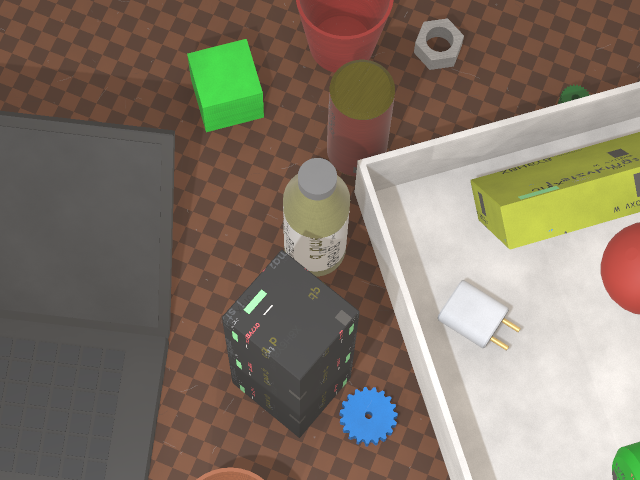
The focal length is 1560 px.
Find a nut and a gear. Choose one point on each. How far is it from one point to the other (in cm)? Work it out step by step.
Nut: pixel (441, 31), depth ~ 141.1 cm
Gear: pixel (363, 424), depth ~ 129.3 cm
Difference across the image ~ 34.9 cm
Depth difference = 141.1 - 129.3 = 11.8 cm
Distance = sqrt(difference across the image**2 + depth difference**2) = sqrt(34.9**2 + 11.8**2) = 36.8 cm
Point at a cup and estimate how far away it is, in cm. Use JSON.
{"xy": [342, 24], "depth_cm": 142.0}
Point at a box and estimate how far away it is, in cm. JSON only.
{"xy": [290, 342], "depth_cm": 111.8}
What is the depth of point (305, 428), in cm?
129.0
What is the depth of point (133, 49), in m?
1.413
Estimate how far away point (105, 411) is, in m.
1.292
